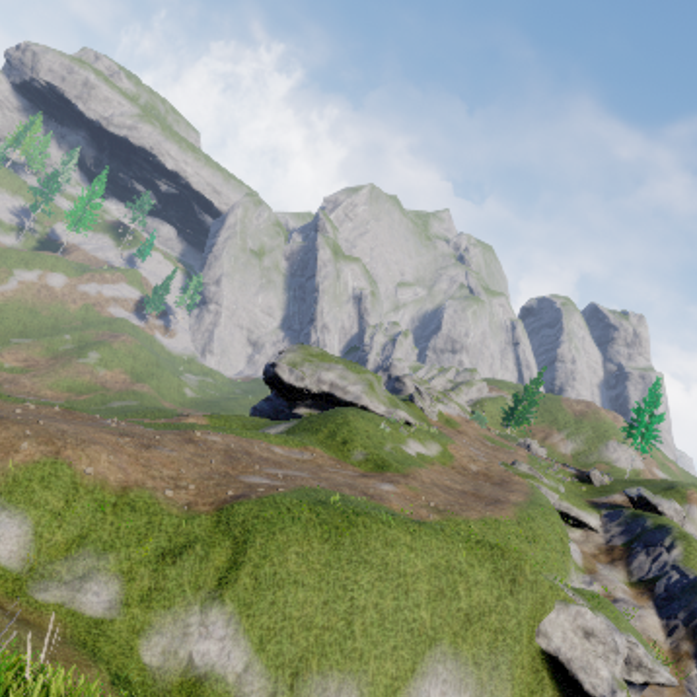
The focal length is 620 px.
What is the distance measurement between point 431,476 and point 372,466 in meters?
3.44

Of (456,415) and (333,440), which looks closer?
(333,440)

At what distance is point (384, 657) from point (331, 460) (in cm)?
1553

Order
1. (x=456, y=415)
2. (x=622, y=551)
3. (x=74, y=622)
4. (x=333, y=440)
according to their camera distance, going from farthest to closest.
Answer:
(x=456, y=415), (x=622, y=551), (x=333, y=440), (x=74, y=622)

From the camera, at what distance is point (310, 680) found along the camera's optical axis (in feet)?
58.2

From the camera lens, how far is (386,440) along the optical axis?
3899cm

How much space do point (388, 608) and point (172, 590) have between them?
21.6 ft

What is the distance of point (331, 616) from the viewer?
19.0m

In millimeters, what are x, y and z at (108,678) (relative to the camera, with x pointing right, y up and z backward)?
(-5763, -7900, -15186)

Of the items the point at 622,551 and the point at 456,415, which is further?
the point at 456,415

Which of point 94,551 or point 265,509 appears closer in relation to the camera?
point 94,551

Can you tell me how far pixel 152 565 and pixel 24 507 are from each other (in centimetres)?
411

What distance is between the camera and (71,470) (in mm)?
20275

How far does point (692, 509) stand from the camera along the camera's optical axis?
171ft

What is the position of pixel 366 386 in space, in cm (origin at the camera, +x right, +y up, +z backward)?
(150, -301, -5026)

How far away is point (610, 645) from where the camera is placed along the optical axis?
2047cm

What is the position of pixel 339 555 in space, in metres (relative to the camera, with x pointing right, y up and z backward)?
(-0.28, -6.67, -20.25)

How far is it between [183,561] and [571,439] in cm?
6793

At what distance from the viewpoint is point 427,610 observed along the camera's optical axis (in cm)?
2006

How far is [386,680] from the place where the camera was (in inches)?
727

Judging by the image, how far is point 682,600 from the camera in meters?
33.8

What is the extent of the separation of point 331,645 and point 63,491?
9447 millimetres

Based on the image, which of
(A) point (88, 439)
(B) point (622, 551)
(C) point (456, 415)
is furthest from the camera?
(C) point (456, 415)
